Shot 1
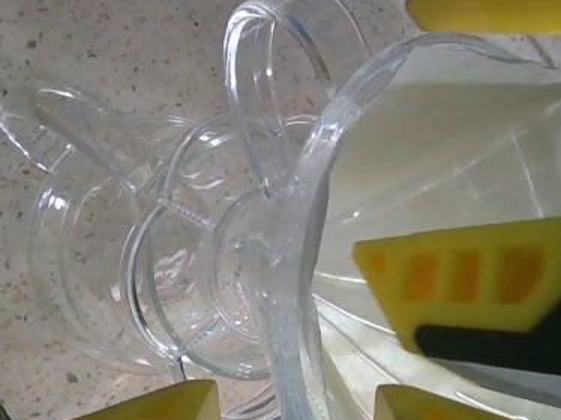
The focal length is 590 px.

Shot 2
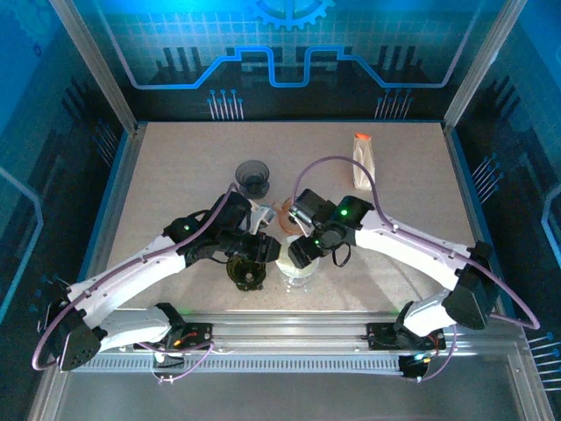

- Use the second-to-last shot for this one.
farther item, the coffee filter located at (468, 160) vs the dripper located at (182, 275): The dripper
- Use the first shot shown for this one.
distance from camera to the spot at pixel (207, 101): 0.280 meters
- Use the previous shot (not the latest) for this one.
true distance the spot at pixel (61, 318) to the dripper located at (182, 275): 0.056 meters
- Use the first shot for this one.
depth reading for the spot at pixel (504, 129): 0.133 meters
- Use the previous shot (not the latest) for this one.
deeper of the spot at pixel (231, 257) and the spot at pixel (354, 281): The spot at pixel (231, 257)
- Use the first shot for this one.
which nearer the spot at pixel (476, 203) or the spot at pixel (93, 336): The spot at pixel (476, 203)
